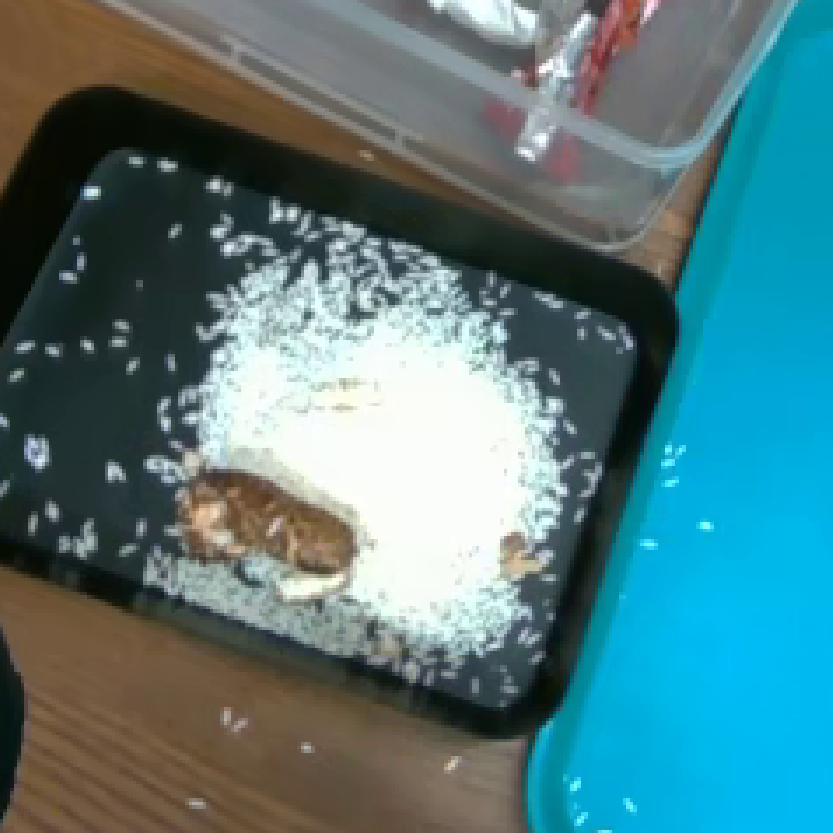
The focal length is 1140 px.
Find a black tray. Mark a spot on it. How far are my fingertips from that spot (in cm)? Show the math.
Where the fingertips would meet: at (554, 683), depth ≈ 9.5 cm
Black tray: at (110, 138), depth ≈ 48.2 cm
Ahead = object depth - fingertip depth = 48.2 - 9.5 = 38.7 cm
Right of the fingertips ≈ -19.3 cm
Down from the fingertips ≈ -9.4 cm
Total distance = √(ahead² + right² + down²) = √(38.7² + (-19.3)² + (-9.4)²) = 44.3 cm
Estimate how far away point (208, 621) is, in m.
0.425
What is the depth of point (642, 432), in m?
0.462
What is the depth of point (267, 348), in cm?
46.1
